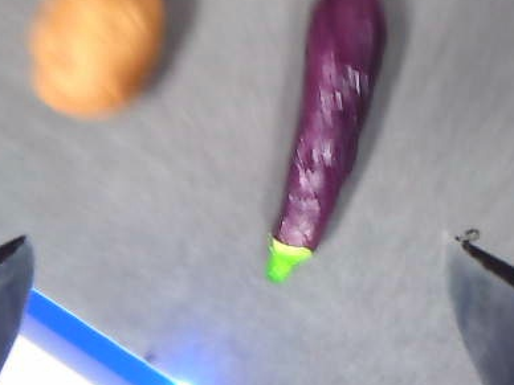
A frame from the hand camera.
If I rotate the picture 90 degrees clockwise, is the gripper above or below the eggplant?
Answer: Above.
If you cut the picture in two and binned the half without the eggplant, which half, right or left, did you bin?
Answer: Left.
